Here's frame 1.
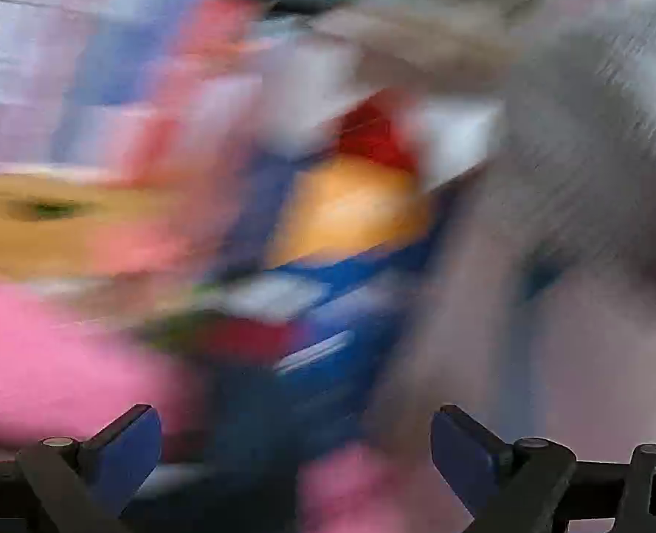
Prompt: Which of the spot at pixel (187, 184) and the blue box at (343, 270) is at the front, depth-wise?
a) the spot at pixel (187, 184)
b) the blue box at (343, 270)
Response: b

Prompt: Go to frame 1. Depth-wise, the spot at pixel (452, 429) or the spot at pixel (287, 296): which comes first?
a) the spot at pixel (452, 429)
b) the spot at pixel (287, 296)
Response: a

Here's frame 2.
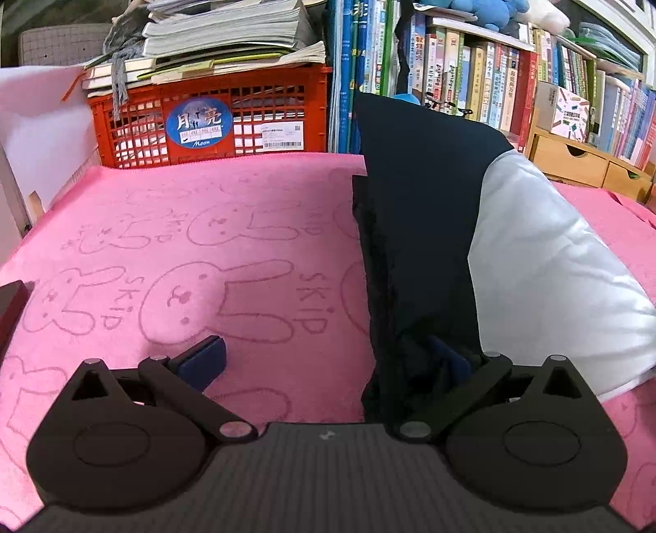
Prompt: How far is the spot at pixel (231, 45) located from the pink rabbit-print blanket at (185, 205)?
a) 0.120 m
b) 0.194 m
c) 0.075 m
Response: b

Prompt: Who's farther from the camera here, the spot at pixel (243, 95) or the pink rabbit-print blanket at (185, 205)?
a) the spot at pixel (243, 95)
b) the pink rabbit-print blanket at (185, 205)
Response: a

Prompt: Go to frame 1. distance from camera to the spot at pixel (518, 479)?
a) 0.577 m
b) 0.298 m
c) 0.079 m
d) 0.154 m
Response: c

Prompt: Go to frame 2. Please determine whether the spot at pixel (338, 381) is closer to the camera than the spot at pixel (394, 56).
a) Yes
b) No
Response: a

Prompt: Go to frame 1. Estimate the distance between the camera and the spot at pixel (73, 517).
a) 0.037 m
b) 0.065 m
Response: b

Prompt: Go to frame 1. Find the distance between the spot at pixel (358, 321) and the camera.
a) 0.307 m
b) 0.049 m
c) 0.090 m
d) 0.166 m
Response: a

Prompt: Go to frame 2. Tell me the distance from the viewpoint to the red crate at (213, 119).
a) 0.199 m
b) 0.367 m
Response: b

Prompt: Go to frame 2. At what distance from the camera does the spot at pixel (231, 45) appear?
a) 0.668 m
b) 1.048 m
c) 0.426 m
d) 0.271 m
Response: d

